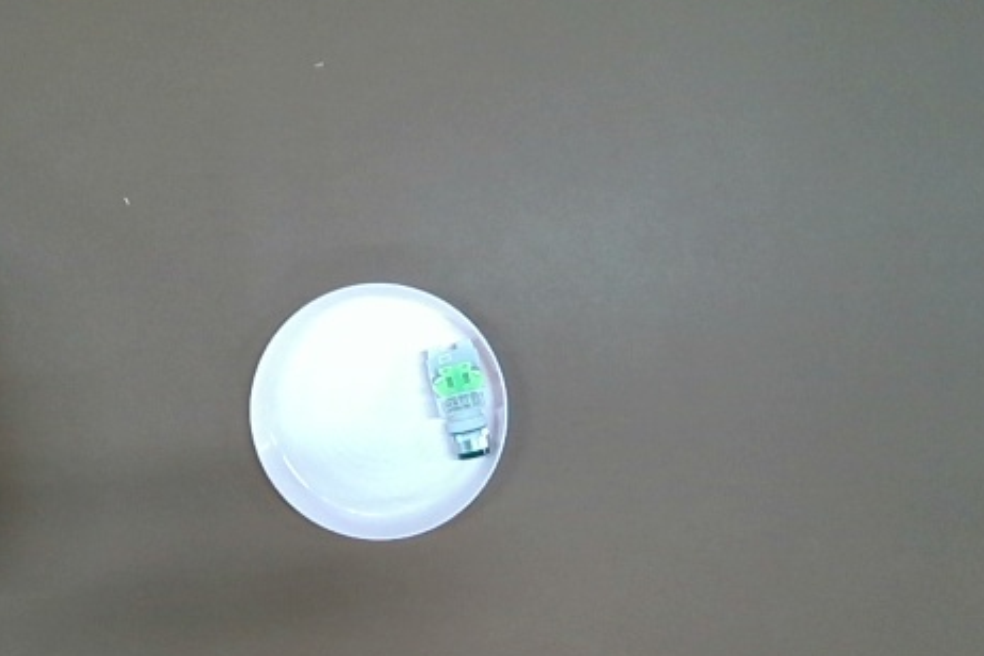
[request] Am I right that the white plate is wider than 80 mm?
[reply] yes
